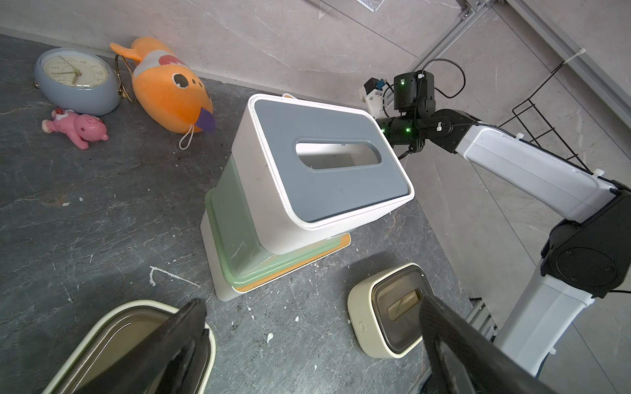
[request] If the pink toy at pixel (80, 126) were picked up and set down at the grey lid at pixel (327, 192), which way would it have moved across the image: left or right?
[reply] right
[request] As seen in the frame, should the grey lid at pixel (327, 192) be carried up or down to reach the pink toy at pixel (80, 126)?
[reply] up
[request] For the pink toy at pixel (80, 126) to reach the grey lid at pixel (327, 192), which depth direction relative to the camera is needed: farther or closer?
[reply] closer
